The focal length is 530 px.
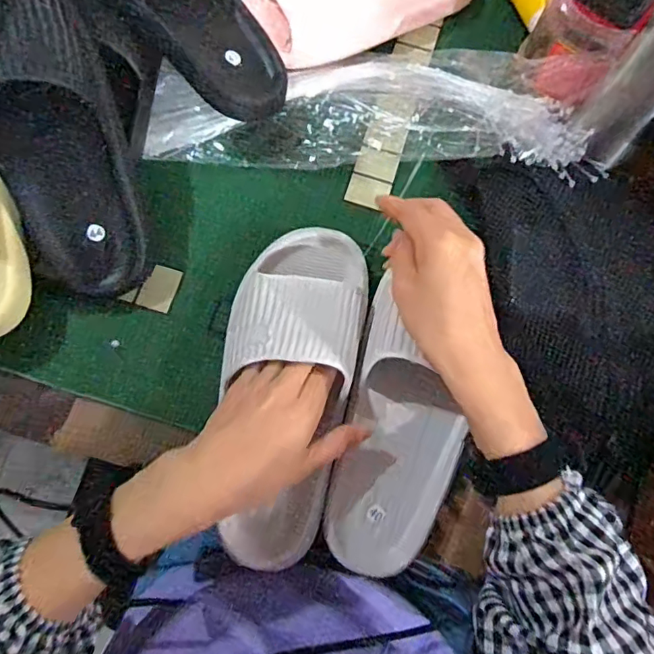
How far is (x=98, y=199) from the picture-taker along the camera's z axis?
1.383ft

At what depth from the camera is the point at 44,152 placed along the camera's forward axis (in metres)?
0.398

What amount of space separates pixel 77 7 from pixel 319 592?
0.499 metres

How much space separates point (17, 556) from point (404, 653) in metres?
0.303

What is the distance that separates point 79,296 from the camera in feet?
1.455

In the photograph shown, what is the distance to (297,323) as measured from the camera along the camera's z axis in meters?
0.386

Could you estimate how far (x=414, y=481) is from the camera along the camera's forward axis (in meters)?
0.412

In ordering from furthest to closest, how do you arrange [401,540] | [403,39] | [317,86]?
[403,39] > [317,86] > [401,540]

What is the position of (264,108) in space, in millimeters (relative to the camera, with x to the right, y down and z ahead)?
(-57, -200, 482)

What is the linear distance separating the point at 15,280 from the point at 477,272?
0.345 meters

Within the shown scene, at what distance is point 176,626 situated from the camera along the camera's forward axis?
0.398m

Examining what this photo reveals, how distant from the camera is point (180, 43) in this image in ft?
1.466

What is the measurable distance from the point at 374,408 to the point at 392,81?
0.301 m

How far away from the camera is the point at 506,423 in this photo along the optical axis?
12.56 inches

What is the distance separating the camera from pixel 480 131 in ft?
1.499

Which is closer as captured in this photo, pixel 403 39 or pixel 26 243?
pixel 26 243

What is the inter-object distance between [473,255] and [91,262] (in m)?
0.305

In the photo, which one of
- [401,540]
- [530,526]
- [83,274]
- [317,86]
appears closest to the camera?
[530,526]

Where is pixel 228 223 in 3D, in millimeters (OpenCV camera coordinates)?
(-87, -92, 470)

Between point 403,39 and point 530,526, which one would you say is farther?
point 403,39

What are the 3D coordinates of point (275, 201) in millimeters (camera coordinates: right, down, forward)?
(-47, -115, 483)

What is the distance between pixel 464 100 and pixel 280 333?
27.1 cm

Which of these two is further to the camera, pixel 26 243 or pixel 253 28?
pixel 253 28
